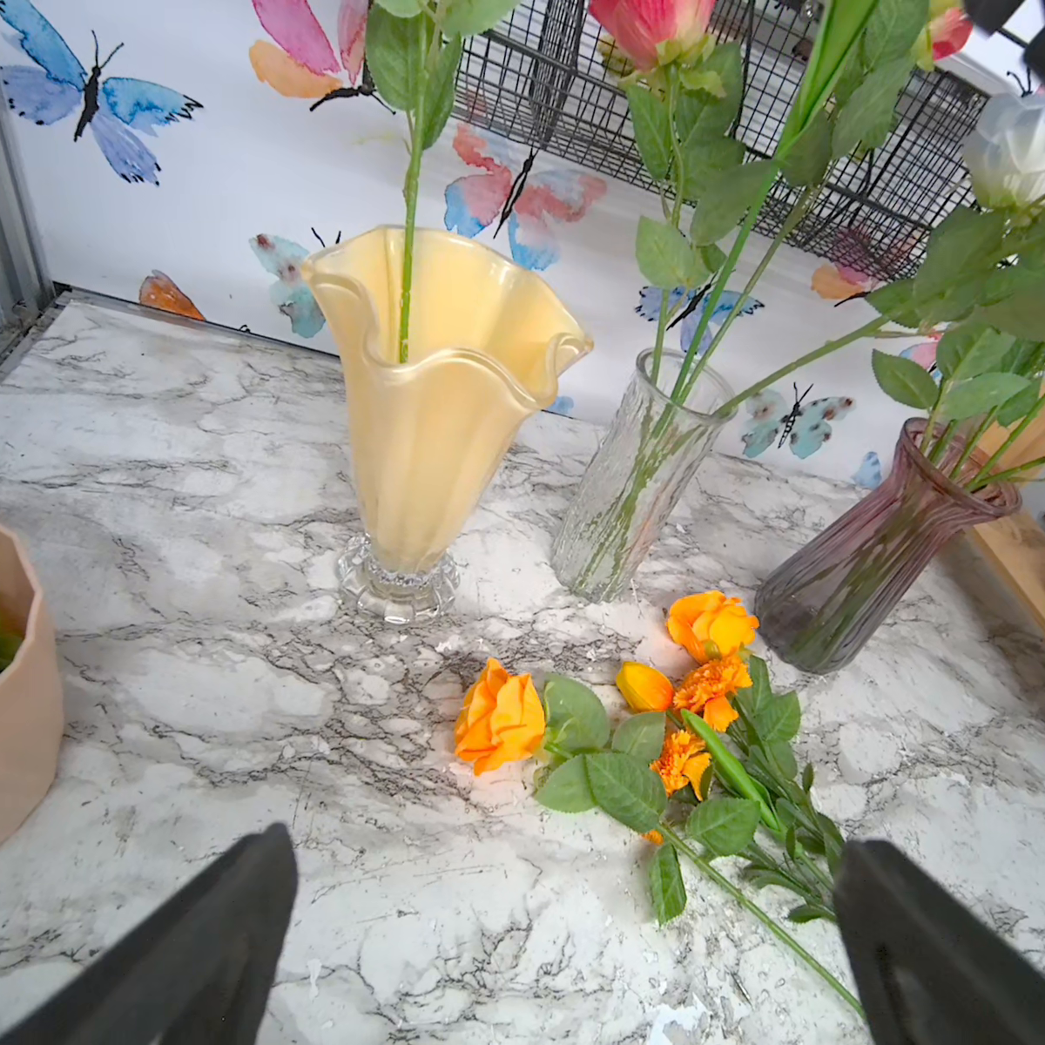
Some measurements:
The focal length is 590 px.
- To get the green stem at pixel (720, 879) to the horizontal middle of the wrist-camera image, which way does it need to be moved sideways?
= left
- Which way, up or down in the image, would the yellow ruffled vase at pixel (435, 411) have to slide to end up at the green stem at pixel (720, 879)?
= down
- In this photo, with respect to the green stem at pixel (720, 879), does the orange rose at pixel (499, 727) appear left or right?
= left
- Tell me whether the yellow ruffled vase at pixel (435, 411) is left or right of the green stem at pixel (720, 879) in the image.
= left
- Is the orange rose at pixel (499, 727) wider than a width of 10 cm? Return a boolean.
= False
